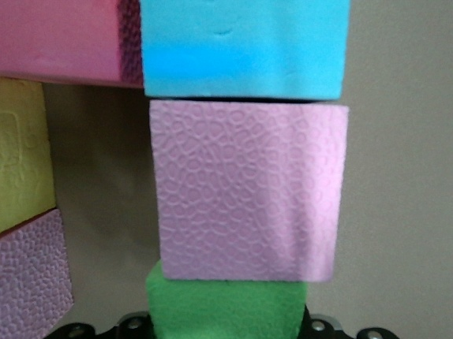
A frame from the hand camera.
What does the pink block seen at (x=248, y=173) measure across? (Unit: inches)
I'd put it at 2 in.
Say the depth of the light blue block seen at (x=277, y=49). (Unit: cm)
Depth: 9 cm.
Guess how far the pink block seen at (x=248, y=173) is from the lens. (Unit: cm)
Around 10 cm.
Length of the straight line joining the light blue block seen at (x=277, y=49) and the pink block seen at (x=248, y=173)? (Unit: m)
roughly 0.04 m
